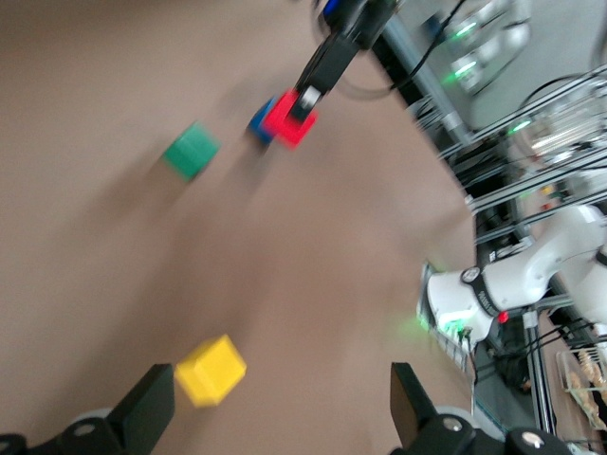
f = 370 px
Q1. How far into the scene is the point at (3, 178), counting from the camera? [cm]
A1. From where the picture was taken, the point at (3, 178) is about 38.0cm away.

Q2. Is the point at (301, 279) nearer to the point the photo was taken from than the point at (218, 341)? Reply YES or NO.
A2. NO

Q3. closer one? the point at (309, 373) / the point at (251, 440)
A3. The point at (309, 373) and the point at (251, 440) differ in depth, and the closer of them is the point at (251, 440).

